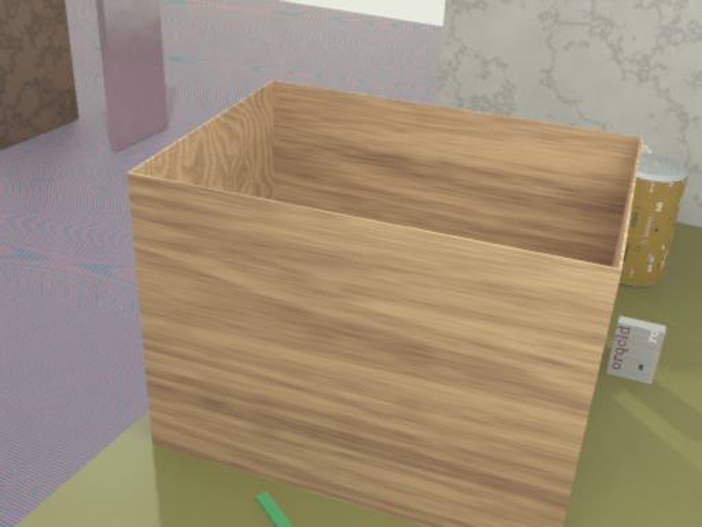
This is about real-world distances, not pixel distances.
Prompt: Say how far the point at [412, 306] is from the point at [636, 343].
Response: About 293 mm

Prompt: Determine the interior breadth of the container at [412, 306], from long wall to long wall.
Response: About 210 mm

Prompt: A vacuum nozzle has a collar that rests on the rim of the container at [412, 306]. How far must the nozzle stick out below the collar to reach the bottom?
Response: About 214 mm

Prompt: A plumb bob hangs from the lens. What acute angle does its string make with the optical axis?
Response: About 61 deg

